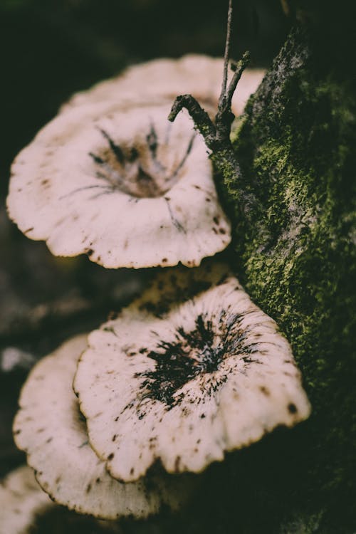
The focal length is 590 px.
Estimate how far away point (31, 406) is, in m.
0.266
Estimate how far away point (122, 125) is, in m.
0.261
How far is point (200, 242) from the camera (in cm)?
22.6
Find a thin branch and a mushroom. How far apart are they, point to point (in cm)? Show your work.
Thin branch: pixel (237, 76), depth ≈ 21.0 cm
Mushroom: pixel (185, 377), depth ≈ 22.0 cm
Gap across the image ≈ 11.0 cm
Depth gap = 22.0 - 21.0 = 1.0 cm
Total distance = √(gap across the image² + depth gap²) = √(11.0² + 1.0²) = 11.0 cm
